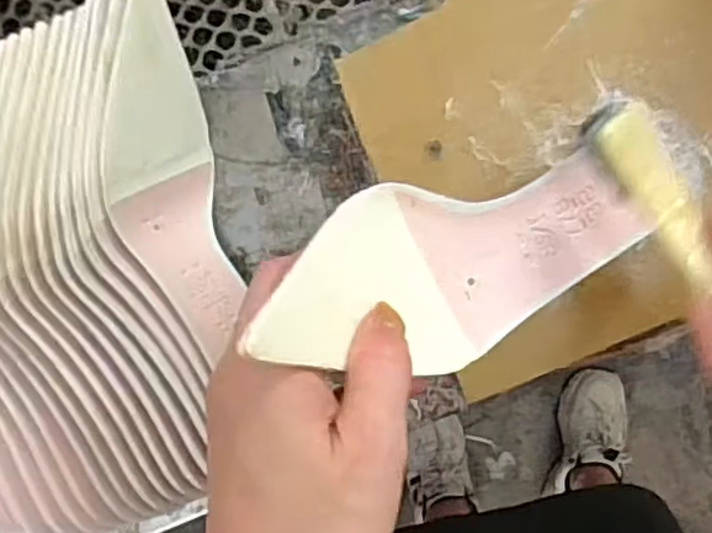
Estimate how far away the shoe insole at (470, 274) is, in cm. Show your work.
Edge pixels: (287, 366), (587, 149)
True span ≈ 14.1 cm
Apparent span = sqrt((587 - 287)^2 + (366 - 149)^2) = 370 px
Focal length ≈ 760 px
Distance from the camera = focal length * true span / apparent span = 760 * 14.1 / 370 = 29.0 cm
